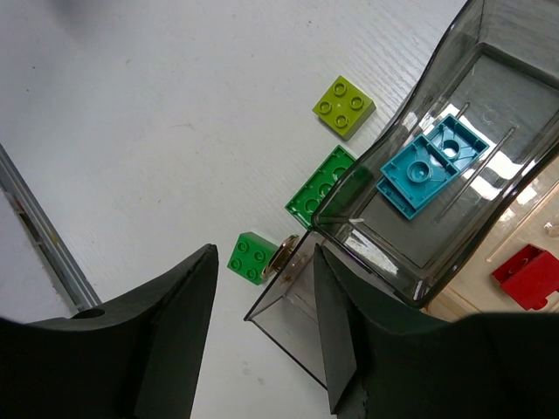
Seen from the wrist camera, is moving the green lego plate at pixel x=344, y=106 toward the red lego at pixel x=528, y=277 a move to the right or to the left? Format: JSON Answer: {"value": "right"}
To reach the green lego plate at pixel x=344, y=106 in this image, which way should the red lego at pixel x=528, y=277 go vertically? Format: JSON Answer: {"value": "up"}
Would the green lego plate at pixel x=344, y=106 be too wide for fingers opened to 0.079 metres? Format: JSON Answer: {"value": false}
